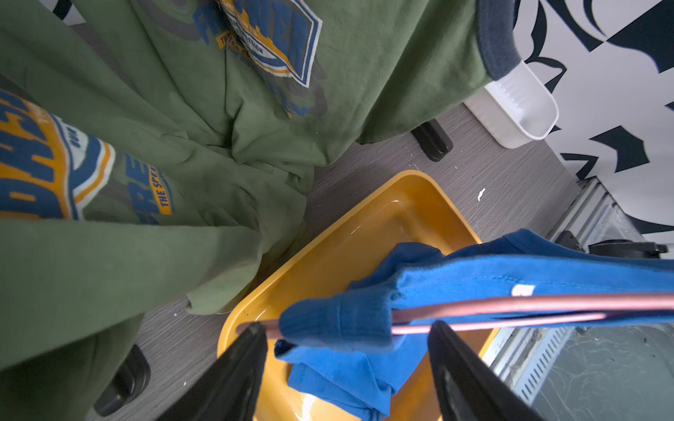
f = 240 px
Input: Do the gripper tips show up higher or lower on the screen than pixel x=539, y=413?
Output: higher
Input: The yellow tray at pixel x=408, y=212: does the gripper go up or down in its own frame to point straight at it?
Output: down
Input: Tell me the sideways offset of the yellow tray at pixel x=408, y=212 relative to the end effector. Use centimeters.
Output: right by 11.3 cm
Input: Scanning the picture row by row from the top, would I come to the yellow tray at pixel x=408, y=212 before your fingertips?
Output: yes
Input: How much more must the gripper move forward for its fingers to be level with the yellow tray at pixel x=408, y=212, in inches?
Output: 11.7 in
